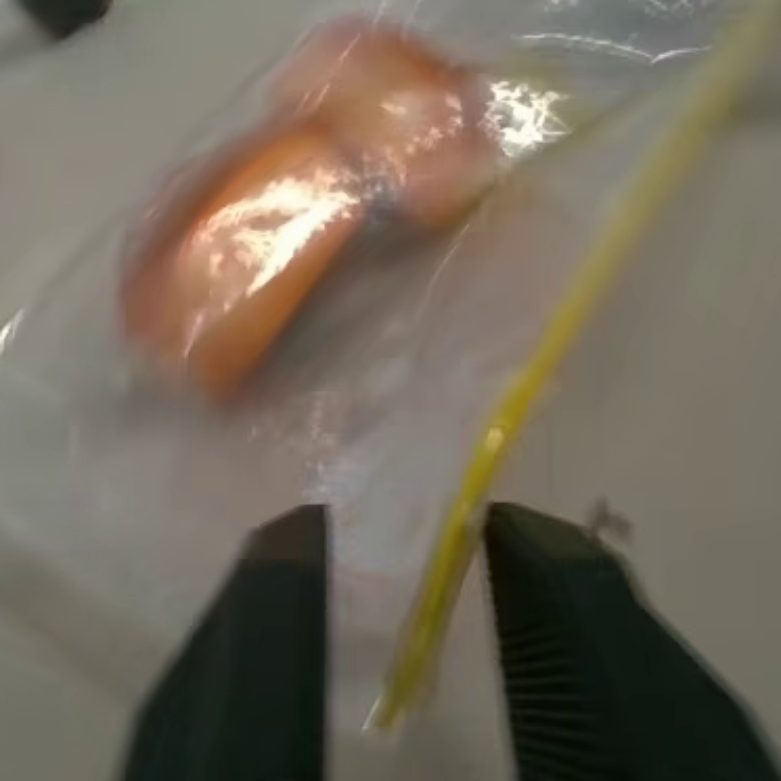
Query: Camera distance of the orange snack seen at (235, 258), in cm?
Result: Roughly 19.4 centimetres.
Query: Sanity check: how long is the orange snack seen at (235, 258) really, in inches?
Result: Approximately 2.8 inches.
